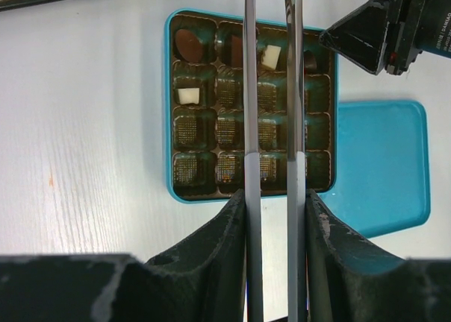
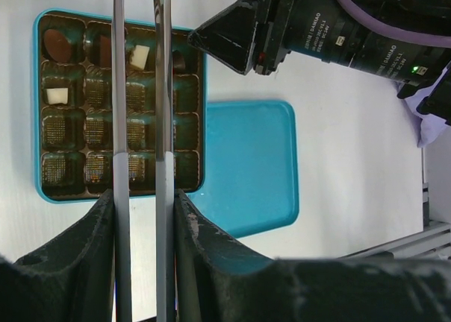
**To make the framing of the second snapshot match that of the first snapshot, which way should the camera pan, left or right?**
Left.

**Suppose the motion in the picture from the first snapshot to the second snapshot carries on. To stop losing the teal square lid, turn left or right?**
Left.

